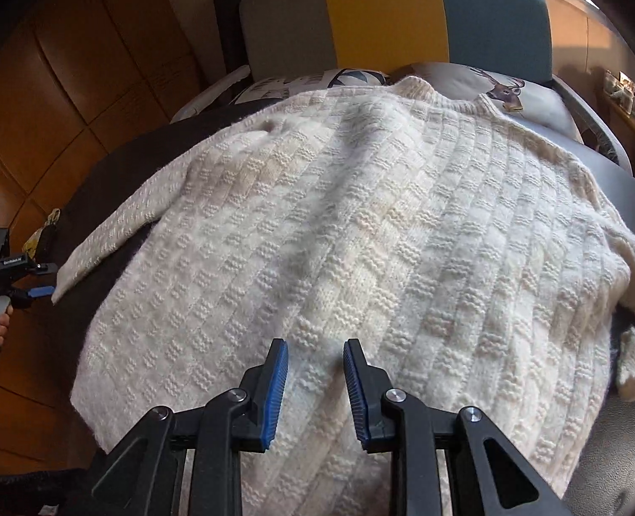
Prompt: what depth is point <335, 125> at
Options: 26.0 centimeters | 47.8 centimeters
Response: 26.0 centimeters

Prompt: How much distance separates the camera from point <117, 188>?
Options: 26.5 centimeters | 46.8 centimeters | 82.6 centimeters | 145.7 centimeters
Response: 46.8 centimeters

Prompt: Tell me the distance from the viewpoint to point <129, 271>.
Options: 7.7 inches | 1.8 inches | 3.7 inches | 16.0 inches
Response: 7.7 inches

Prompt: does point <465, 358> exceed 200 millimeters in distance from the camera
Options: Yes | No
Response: No

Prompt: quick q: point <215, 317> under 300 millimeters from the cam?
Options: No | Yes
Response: Yes

